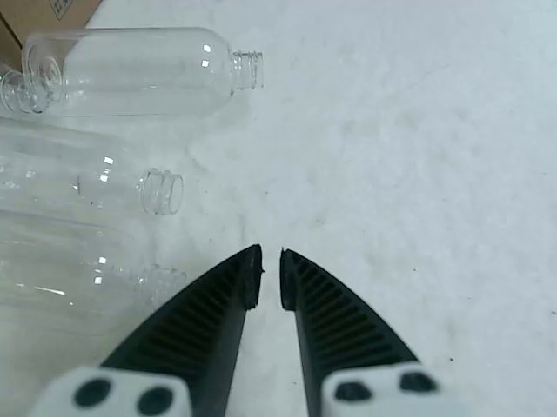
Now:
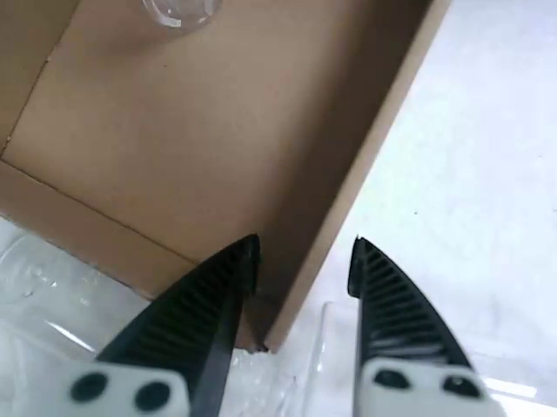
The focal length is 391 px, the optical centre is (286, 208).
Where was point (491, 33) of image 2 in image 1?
out of view
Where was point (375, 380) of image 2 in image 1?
on the gripper
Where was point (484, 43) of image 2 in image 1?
out of view
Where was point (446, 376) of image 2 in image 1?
on the gripper
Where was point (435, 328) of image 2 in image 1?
on the gripper
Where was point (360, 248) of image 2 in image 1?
on the gripper
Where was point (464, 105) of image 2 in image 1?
out of view
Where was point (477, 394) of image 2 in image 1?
on the gripper
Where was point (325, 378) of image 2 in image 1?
[75, 110]
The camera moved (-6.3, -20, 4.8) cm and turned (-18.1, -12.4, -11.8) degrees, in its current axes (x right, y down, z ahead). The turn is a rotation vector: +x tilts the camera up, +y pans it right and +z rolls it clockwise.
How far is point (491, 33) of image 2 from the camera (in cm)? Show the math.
In image 1: out of view, so can't triangulate
Estimated depth ≈ 16.8 cm
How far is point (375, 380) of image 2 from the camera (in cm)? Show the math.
In image 1: it moves with the camera, so can't triangulate
Estimated depth ≈ 7.7 cm
